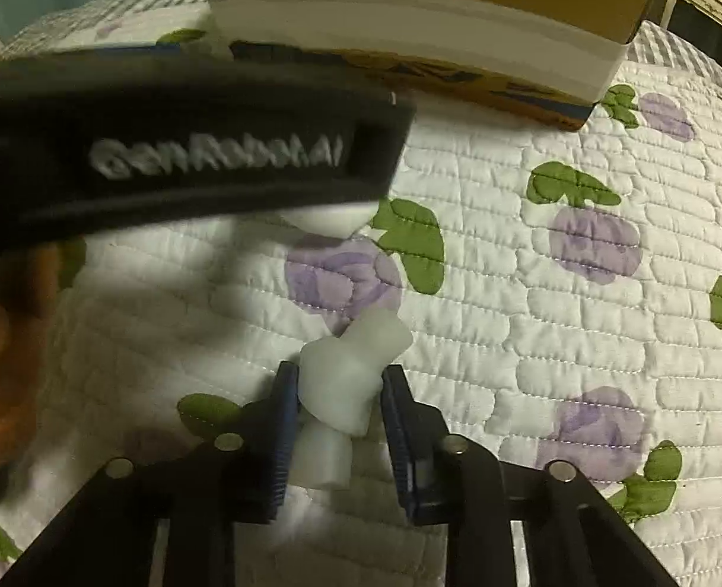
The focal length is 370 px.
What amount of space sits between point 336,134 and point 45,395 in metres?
0.18

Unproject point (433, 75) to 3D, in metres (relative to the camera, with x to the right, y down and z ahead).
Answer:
(0.039, -0.112, 0.163)

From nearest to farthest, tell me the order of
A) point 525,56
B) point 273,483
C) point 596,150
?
1. point 273,483
2. point 525,56
3. point 596,150

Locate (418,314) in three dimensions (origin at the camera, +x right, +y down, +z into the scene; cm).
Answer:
(2.2, 0.8, 13.8)

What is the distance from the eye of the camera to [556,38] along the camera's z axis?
0.375 feet

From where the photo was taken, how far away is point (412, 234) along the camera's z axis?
0.492ft

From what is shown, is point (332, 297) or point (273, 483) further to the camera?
point (332, 297)

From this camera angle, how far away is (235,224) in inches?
6.05

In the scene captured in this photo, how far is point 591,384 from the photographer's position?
11.6cm

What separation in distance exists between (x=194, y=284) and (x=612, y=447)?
0.18 meters

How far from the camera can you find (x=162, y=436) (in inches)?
4.69

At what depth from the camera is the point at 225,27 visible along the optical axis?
0.16 m

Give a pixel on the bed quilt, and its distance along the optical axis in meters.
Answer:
[607,331], 0.124 meters

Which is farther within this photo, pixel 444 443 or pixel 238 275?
pixel 238 275

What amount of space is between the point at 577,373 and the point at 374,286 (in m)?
0.09

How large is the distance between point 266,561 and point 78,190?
0.422 feet

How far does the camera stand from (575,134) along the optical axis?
0.536ft

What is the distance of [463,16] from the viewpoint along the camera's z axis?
12.1 cm
